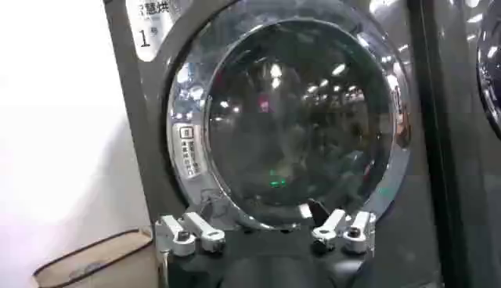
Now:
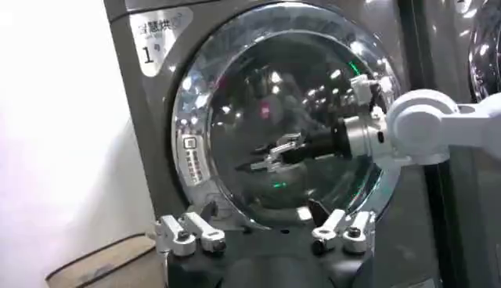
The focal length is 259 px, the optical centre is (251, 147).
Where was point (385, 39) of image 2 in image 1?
[394, 34]
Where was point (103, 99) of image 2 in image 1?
[100, 91]
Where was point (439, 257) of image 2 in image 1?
[442, 260]
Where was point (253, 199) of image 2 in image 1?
[252, 196]
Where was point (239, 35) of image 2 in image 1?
[240, 21]
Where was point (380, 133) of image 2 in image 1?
moved
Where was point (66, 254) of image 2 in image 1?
[56, 250]
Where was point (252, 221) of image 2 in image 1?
[251, 218]
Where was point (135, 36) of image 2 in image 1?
[131, 17]
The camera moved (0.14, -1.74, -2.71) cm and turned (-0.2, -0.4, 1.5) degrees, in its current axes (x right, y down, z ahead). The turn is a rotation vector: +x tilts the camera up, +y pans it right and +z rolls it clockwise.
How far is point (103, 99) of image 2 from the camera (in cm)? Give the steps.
In image 1: (100, 91)
Lens distortion: small
Without the rotation = (100, 91) rotated by (0.2, 0.4, -1.5) degrees = (101, 94)
Shift in y = 94 - 99 = -5 px, too small to triangulate
Depth ≈ 127.8 cm
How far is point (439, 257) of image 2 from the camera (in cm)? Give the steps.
In image 1: (442, 260)
Lens distortion: small
Without the rotation = (442, 260) rotated by (0.2, 0.4, -1.5) degrees = (447, 254)
Shift in x = 447 - 439 = 8 px, too small to triangulate
Depth ≈ 71.7 cm
